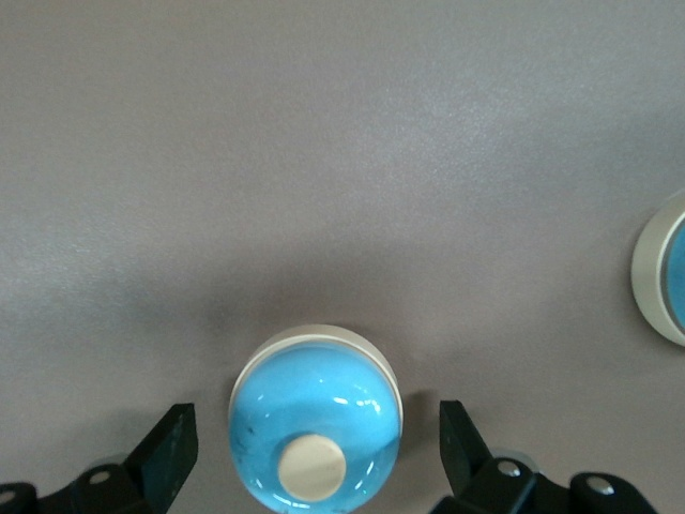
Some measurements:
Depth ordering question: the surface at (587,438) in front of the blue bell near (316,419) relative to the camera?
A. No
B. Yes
A. No

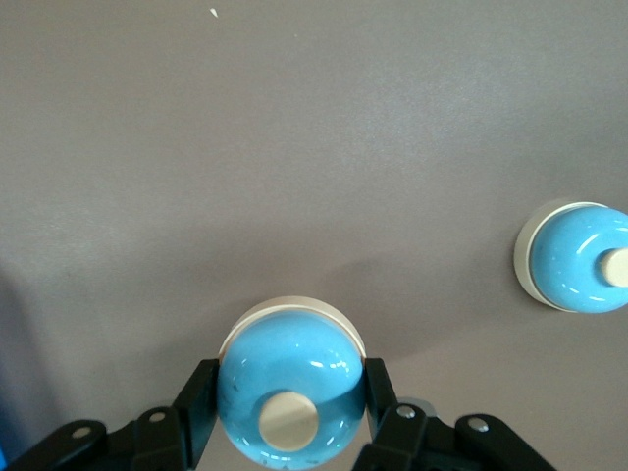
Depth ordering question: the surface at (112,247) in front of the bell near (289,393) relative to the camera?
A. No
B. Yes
A. No

